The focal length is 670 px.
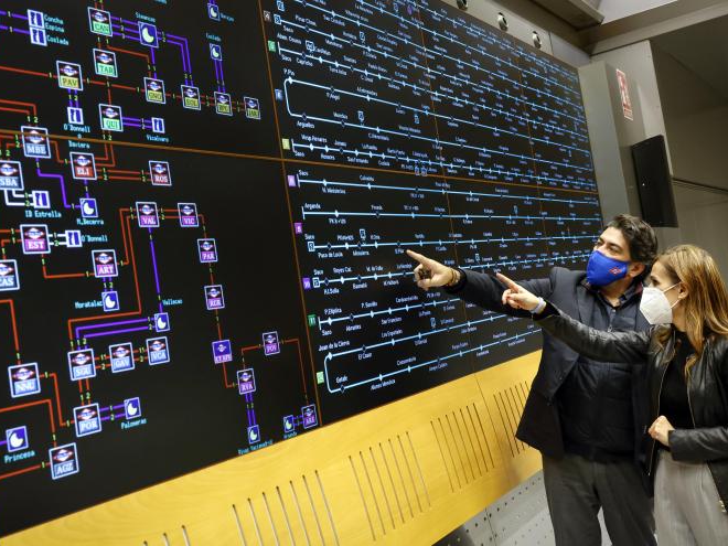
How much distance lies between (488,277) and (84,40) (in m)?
1.84

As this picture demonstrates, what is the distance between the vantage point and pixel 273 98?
2435mm

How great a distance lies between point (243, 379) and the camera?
212 centimetres

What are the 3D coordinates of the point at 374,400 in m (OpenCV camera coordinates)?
(0.04, 0.50, 2.66)

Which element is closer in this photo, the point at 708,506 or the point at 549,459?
the point at 708,506

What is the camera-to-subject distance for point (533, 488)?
3.92 meters

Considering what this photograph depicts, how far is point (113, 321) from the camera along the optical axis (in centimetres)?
178

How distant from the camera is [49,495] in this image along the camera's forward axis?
1577 mm

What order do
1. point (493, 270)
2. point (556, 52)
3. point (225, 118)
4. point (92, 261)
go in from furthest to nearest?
point (556, 52) → point (493, 270) → point (225, 118) → point (92, 261)

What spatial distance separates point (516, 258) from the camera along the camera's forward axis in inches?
151

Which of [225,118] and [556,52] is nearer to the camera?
[225,118]

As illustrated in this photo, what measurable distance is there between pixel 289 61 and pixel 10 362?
152 cm

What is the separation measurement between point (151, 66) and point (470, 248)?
74.8 inches

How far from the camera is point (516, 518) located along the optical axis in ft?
12.1

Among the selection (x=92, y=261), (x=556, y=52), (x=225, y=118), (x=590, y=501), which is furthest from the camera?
(x=556, y=52)

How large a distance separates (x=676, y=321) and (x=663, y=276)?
17 cm

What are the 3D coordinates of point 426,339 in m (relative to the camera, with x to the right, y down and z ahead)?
(0.28, 0.29, 3.02)

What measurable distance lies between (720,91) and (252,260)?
8064mm

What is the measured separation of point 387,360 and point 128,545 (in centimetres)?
132

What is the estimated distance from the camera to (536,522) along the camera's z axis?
12.6 ft

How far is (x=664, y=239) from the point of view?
5882 mm

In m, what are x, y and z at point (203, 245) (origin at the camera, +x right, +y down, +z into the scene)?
(-0.50, -0.09, 2.07)

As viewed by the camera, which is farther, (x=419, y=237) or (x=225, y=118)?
(x=419, y=237)
